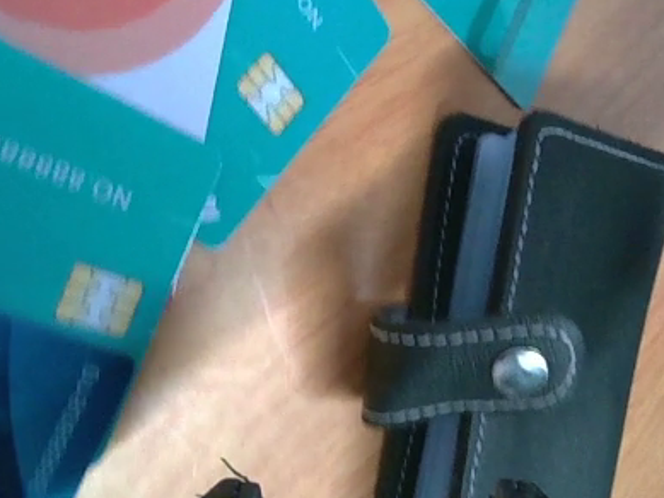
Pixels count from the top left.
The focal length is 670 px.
The camera is separated from the point at 316,26 by 0.116 metres.
From the point at 316,26 to the point at 236,118 it is 0.022 metres.
Of the point at 526,391 and the point at 64,89, the one farther from the camera is the point at 526,391.
